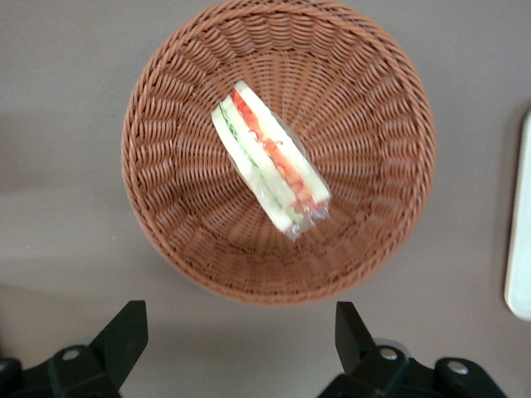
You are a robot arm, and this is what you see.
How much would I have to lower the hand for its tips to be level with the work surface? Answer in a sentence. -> The tool tip's height over the work surface is 209 mm.
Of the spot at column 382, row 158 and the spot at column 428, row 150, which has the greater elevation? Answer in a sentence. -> Of the spot at column 382, row 158 and the spot at column 428, row 150, the spot at column 428, row 150 is higher.
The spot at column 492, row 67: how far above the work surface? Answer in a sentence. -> The spot at column 492, row 67 is 0 mm above the work surface.
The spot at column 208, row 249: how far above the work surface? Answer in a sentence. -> The spot at column 208, row 249 is 25 mm above the work surface.
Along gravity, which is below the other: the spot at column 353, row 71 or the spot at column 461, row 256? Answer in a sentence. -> Of the spot at column 353, row 71 and the spot at column 461, row 256, the spot at column 461, row 256 is lower.
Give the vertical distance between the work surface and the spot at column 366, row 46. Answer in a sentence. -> Relative to the work surface, the height of the spot at column 366, row 46 is 50 mm.
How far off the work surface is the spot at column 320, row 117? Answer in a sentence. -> The spot at column 320, row 117 is 17 mm above the work surface.
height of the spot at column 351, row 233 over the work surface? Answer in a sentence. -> The spot at column 351, row 233 is 20 mm above the work surface.
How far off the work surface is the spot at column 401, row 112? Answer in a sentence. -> The spot at column 401, row 112 is 42 mm above the work surface.
